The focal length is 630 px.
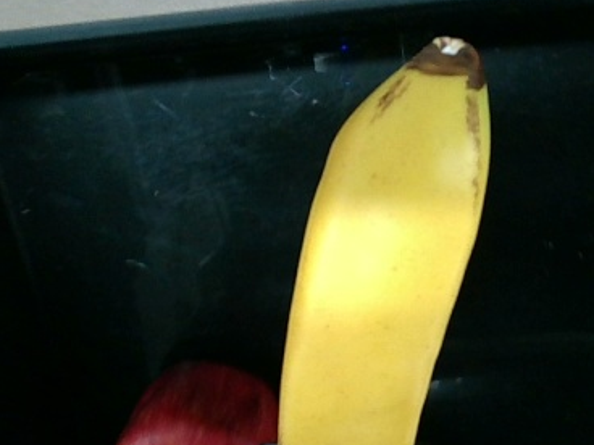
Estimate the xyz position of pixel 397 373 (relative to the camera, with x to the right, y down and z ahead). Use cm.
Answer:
(2.2, 3.2, 13.1)

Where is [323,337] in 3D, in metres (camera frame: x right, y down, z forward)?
(0.006, 0.025, 0.133)

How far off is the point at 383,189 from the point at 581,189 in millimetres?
178

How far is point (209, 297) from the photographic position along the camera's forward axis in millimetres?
296

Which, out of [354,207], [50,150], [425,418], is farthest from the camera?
[425,418]

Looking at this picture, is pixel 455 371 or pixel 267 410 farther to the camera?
pixel 455 371

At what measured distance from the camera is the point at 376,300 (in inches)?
5.08

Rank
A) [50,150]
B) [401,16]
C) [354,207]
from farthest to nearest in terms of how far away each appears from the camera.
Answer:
[50,150] → [401,16] → [354,207]

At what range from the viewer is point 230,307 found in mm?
297

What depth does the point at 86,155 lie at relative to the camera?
11.04 inches

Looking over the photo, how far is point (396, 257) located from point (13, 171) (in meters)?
0.213

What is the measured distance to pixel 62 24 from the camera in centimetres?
26.7

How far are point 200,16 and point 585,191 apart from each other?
190 millimetres

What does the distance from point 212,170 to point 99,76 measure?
0.190 feet

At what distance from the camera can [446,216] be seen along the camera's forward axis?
125 millimetres

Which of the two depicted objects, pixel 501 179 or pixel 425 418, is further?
pixel 425 418

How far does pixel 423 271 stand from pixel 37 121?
20.7 centimetres

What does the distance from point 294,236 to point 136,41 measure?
0.114 m

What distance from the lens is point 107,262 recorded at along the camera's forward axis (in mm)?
295

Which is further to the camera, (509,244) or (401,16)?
(509,244)

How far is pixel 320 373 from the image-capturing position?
13.5 cm

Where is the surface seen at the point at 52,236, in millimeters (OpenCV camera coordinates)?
(-106, 6, 293)

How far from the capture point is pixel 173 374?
28.1 cm
